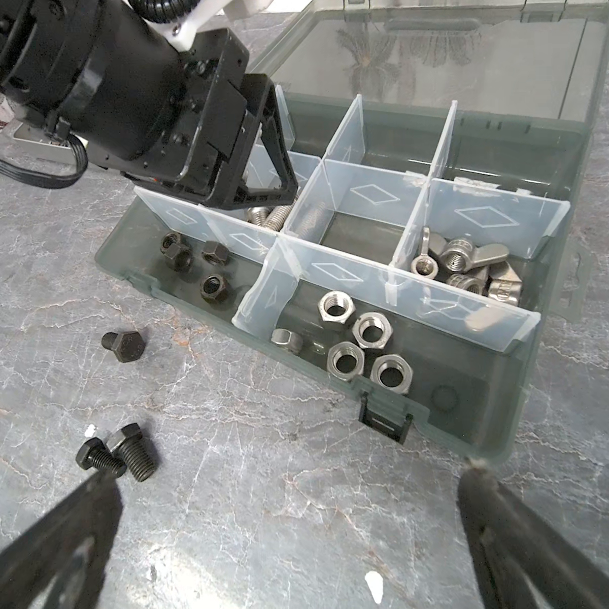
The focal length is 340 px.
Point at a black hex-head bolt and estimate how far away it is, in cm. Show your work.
Position in the image: (128, 438)
Opposite edges: (121, 429), (143, 480)
Span in the image = sqrt((143 - 121)**2 + (480 - 429)**2) = 56 px
Physical span ~ 3.5 cm
Distance = focal length * physical span / span in the image = 340 * 3.5 / 56 = 21.2 cm
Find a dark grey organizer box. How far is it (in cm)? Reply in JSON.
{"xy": [382, 157], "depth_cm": 29.6}
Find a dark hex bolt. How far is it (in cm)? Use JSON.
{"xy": [125, 343], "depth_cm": 27.1}
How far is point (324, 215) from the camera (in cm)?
27.1
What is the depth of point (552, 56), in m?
0.296
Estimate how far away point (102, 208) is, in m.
0.384
